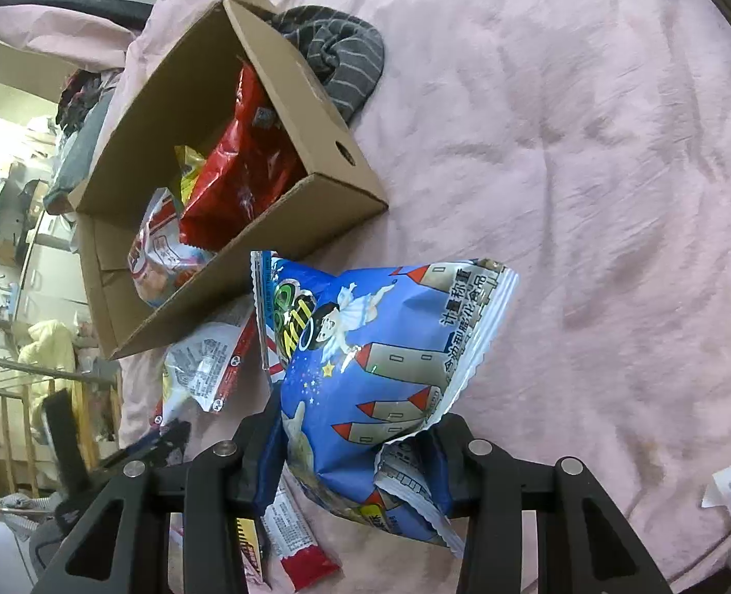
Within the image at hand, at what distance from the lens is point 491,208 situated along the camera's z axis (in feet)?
0.523

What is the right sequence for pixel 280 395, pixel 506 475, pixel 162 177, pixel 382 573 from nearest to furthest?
pixel 506 475, pixel 280 395, pixel 382 573, pixel 162 177

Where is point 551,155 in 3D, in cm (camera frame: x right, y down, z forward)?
(10.4, -7.9, 14.3)

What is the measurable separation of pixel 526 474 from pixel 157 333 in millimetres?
264

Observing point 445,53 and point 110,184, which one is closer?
point 445,53

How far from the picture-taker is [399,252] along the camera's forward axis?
185mm

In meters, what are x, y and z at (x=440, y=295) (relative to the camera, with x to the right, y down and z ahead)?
(0.018, 0.000, 0.076)

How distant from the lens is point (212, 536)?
0.145ft

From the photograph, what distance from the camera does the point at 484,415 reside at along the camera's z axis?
0.427 feet

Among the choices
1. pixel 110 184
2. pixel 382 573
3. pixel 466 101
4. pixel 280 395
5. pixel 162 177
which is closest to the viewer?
pixel 280 395

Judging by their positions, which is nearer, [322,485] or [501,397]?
[322,485]

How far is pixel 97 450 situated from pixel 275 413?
1.828 m

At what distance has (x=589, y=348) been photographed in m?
0.118

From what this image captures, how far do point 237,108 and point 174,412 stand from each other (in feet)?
0.667

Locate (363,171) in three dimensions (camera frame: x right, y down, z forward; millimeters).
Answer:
(-1, -77, 186)

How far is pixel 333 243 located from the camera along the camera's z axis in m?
0.214

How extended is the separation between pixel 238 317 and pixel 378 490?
0.552 feet

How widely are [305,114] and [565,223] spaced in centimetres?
14.0

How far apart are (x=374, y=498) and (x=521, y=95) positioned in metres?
0.226

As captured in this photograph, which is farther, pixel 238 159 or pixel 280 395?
pixel 238 159

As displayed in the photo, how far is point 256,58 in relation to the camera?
4.90 inches

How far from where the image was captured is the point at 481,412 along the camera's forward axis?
13.1 centimetres

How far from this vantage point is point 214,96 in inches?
8.76
